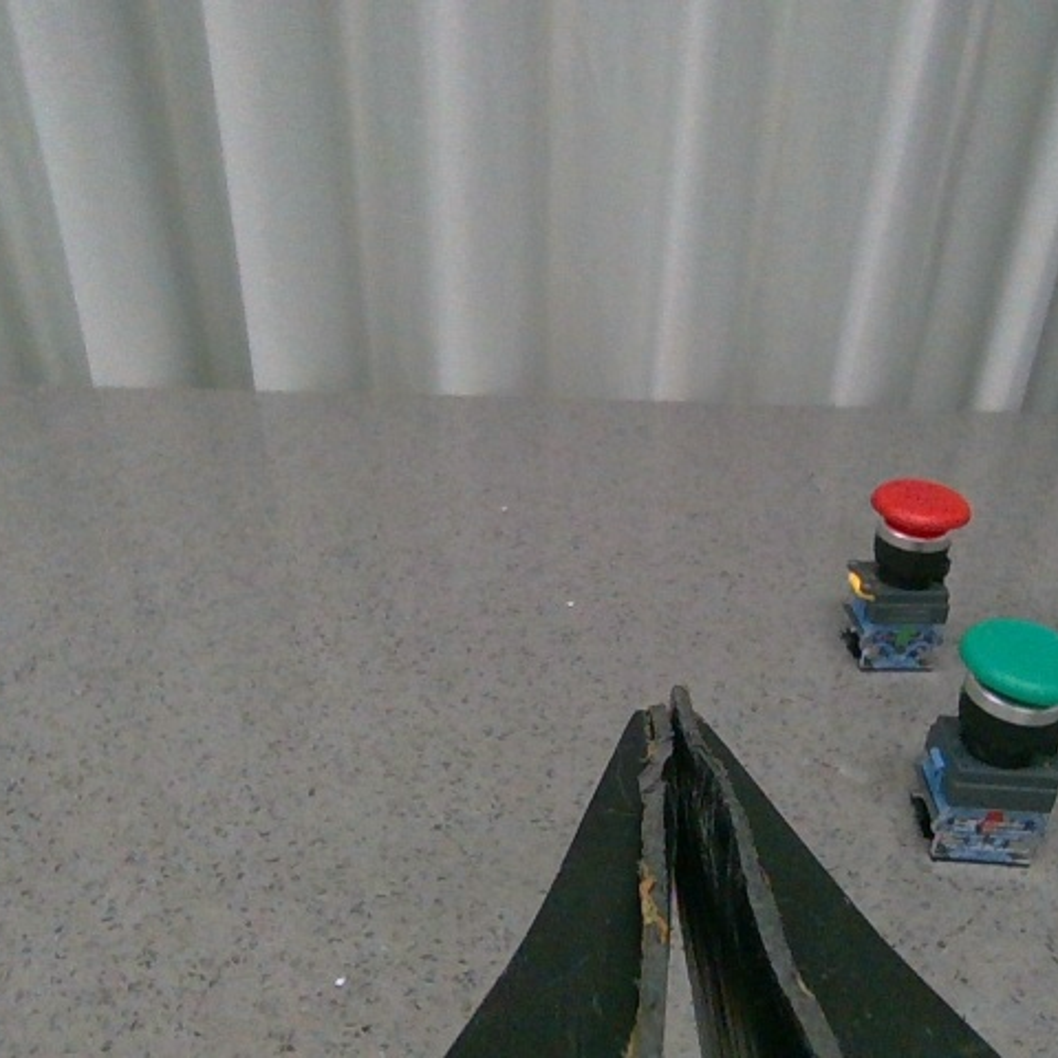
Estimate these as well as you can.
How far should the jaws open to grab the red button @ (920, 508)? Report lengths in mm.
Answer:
36 millimetres
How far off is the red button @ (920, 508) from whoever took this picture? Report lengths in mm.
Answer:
336 millimetres
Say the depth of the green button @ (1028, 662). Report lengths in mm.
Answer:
249 millimetres
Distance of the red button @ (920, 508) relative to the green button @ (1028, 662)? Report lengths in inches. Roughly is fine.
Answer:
4 inches
